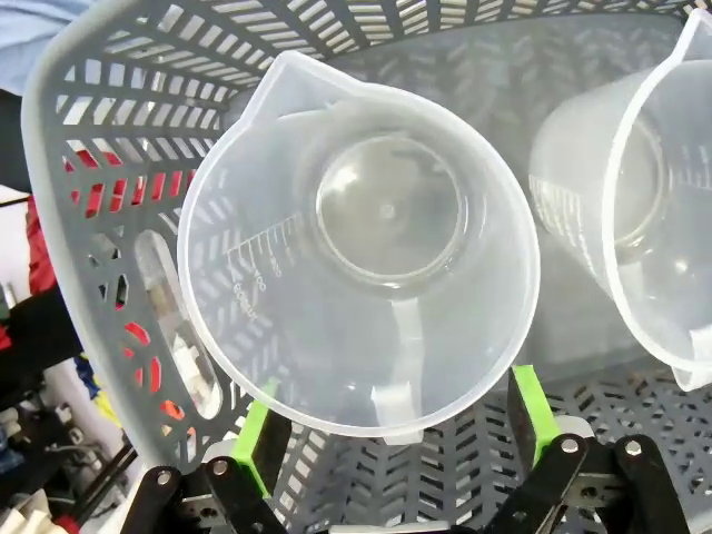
pixel (x=347, y=444) vs pixel (x=660, y=199) nearer = pixel (x=660, y=199)
pixel (x=434, y=254) vs pixel (x=691, y=286) nearer = pixel (x=691, y=286)
pixel (x=168, y=253) vs pixel (x=641, y=444) nearer = pixel (x=641, y=444)
spatial distance pixel (x=347, y=444) to pixel (x=434, y=254) = 12 cm
pixel (x=154, y=308) camera depth = 14 cm
d(pixel (x=641, y=444), pixel (x=168, y=253)) = 18 cm
est. distance pixel (x=691, y=286) to pixel (x=660, y=199) = 7 cm
